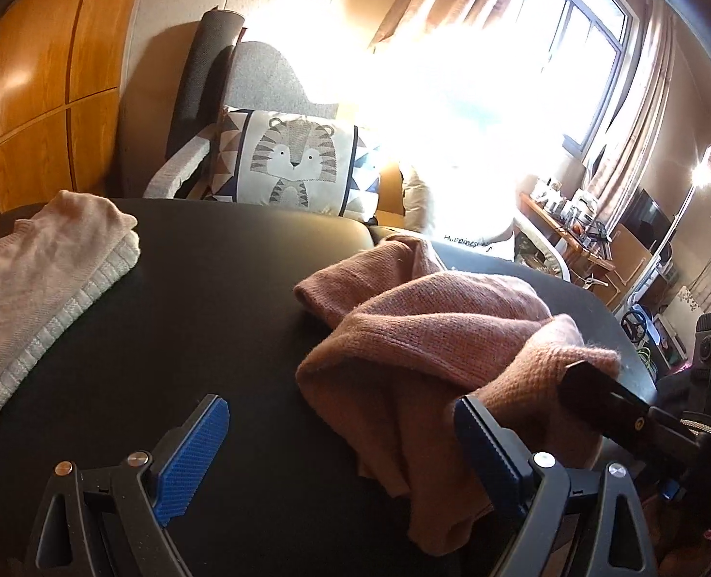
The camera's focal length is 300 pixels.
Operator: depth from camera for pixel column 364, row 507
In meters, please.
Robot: 0.15m.
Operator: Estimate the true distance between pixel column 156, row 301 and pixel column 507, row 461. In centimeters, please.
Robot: 28cm.
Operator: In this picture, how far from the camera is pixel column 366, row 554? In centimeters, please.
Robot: 13cm.
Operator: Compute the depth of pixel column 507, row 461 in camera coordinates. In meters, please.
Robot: 0.06m.
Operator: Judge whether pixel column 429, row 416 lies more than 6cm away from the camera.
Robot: Yes.
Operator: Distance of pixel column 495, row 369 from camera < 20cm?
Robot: Yes.
